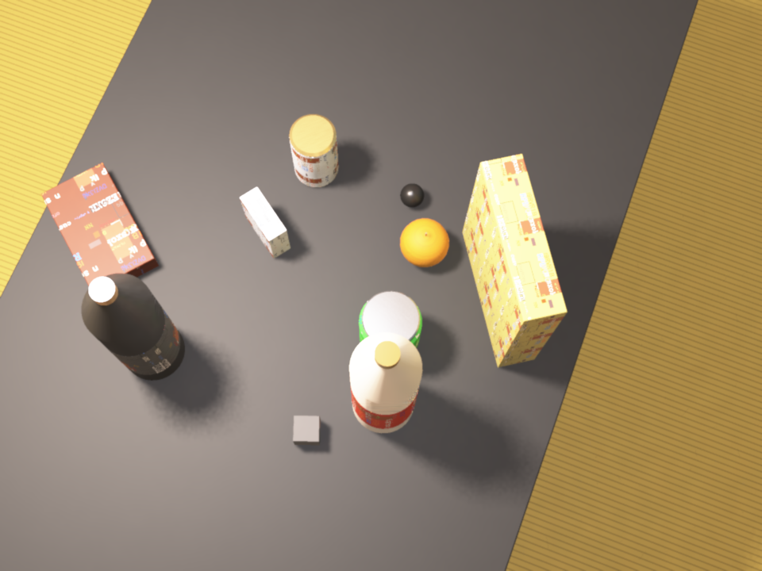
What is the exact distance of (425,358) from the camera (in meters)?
1.510

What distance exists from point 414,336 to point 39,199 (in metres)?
1.389

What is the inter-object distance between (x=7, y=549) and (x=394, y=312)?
2.025ft

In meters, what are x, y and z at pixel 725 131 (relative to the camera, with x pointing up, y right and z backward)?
(0.376, 0.838, -2.558)

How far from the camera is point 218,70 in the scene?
1637mm

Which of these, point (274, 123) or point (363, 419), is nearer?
point (363, 419)

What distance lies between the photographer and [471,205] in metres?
1.446

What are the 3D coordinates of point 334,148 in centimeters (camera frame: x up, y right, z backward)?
(19.4, -6.6, -149.2)

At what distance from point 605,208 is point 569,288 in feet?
0.454

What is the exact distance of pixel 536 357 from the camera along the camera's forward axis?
4.963 feet

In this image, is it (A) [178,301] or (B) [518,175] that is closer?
(B) [518,175]

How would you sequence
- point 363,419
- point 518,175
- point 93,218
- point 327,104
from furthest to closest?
point 327,104
point 93,218
point 363,419
point 518,175

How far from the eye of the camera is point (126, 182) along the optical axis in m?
1.582

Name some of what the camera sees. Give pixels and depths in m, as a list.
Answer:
- block (306,430): 1.443 m
- bottle (385,381): 1.226 m

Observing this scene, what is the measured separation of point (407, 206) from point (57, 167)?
4.123 feet

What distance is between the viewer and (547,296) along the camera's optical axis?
1.265 meters

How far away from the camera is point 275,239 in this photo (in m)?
1.486

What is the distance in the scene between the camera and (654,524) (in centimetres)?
228.7
